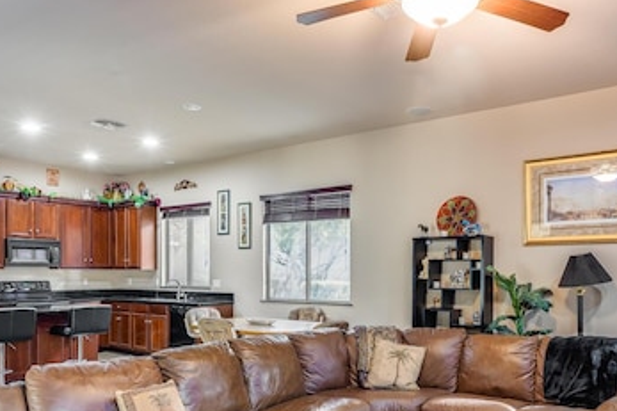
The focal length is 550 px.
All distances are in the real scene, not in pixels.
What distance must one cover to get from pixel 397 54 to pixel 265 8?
1124 millimetres

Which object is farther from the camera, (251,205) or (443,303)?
(251,205)

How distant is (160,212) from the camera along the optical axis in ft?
29.2

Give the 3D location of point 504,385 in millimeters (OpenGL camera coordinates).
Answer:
(1441, -1320, -3811)

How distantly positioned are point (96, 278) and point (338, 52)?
21.8ft

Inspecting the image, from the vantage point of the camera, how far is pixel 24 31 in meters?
3.94

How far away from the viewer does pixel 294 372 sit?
150 inches

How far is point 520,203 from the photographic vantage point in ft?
17.0

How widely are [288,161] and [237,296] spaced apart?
203 cm

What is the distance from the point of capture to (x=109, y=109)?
567cm

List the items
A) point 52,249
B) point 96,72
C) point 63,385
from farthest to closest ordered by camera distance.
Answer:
point 52,249 → point 96,72 → point 63,385

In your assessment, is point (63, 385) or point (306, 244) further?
point (306, 244)

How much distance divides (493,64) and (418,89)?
77 centimetres

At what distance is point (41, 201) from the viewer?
8341 millimetres

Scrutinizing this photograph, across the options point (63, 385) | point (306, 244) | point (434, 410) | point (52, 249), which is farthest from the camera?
point (52, 249)

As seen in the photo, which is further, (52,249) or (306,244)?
(52,249)

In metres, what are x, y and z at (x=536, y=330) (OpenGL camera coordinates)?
(2.11, -1.15, -4.84)

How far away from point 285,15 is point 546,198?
298 cm

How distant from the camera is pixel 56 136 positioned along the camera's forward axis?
681 cm

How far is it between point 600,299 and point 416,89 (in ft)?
8.11

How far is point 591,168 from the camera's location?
481cm

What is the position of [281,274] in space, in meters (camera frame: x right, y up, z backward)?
(-0.34, -0.93, -7.20)

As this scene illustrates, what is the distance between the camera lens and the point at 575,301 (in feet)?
15.6
